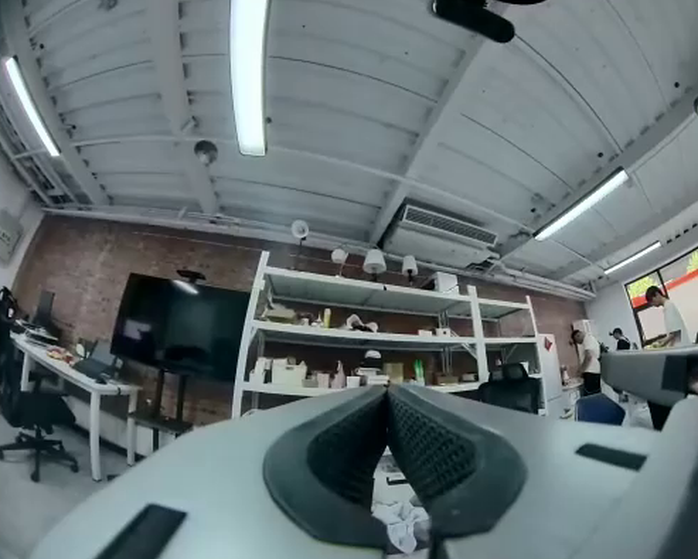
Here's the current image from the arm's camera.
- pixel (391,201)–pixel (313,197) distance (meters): 0.9
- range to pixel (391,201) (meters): 2.0
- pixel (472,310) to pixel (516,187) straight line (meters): 1.4
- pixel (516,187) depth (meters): 1.7
